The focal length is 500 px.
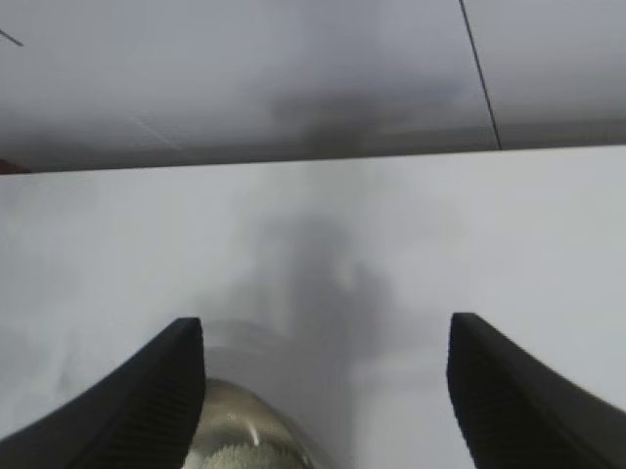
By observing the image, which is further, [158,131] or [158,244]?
[158,131]

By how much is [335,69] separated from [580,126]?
239mm

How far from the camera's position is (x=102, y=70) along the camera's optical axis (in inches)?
20.89

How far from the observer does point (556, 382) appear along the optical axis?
0.087 meters

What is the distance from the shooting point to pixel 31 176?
2.102ft

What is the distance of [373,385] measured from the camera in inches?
14.69

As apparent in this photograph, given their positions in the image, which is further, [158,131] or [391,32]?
[158,131]

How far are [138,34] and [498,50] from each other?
1.041ft

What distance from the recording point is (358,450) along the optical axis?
0.359 metres

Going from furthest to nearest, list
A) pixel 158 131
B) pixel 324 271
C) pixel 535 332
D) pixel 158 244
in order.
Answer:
1. pixel 158 131
2. pixel 158 244
3. pixel 324 271
4. pixel 535 332

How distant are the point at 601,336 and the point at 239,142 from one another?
0.441 meters

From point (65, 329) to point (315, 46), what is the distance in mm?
371

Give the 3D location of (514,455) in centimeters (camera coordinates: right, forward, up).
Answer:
(3.4, 8.7, -4.0)

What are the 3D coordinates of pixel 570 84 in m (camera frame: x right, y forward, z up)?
(0.216, 0.432, 0.119)

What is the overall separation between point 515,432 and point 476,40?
375mm

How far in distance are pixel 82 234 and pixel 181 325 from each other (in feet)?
1.662

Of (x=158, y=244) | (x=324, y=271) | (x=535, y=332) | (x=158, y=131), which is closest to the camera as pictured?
(x=535, y=332)

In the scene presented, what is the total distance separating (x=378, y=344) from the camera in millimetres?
385

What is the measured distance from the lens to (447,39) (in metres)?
0.405

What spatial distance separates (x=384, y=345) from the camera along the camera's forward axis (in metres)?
0.382

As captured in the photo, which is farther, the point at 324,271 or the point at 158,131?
the point at 158,131

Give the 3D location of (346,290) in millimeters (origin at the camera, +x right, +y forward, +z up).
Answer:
(25, 412, -56)

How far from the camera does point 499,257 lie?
38.0cm
